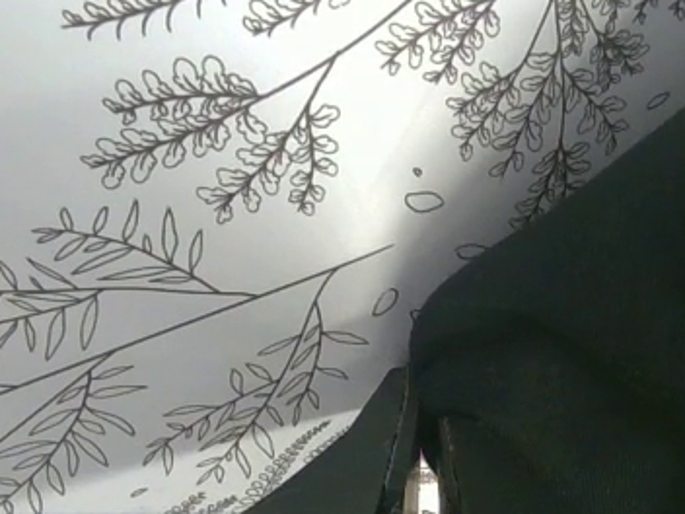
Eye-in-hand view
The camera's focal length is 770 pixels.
Tell me how far into the scene the spot at pixel 34,76 sits, measured from the camera.
Answer:
10.2 cm
What distance separates the spot at pixel 627,405 from the camera?
Answer:
13.2 cm
Checking: how far is the spot at pixel 635,141 from the spot at pixel 213,294?
Answer:
7.9 cm
how far apart the spot at pixel 438,392 and the spot at pixel 627,405
Answer:
3.5 cm
is the spot at pixel 213,294 more distant from the lens than the spot at pixel 339,413
(Y/N)
Answer:
N
